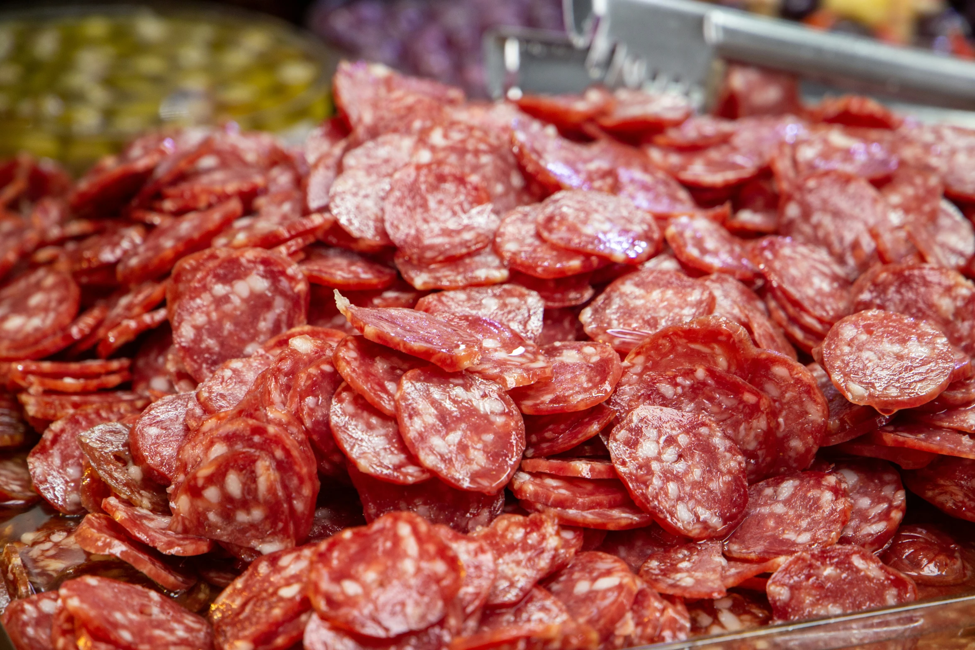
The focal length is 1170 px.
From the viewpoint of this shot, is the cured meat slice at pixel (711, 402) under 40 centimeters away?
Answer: Yep.
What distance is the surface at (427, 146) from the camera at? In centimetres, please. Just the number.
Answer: 35.2
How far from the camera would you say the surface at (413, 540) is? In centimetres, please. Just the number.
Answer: 25.8
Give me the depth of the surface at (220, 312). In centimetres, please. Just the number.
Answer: 32.1
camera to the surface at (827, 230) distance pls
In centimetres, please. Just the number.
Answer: 35.5
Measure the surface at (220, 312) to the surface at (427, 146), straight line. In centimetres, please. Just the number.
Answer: 8.1
